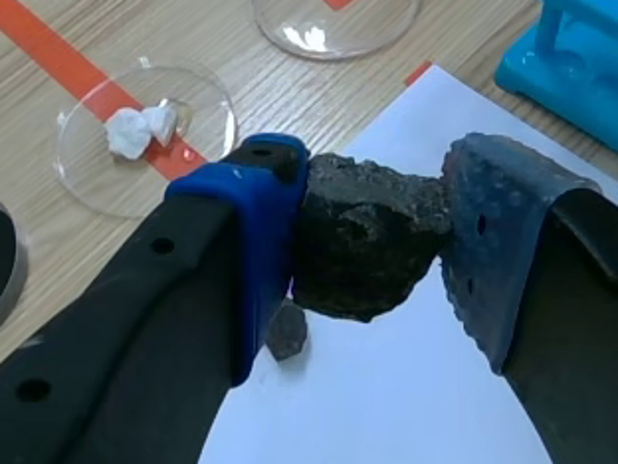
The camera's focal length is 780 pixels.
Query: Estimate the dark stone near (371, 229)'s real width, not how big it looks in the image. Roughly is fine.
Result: About 1 inch.
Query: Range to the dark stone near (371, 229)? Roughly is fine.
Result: About 5 inches.
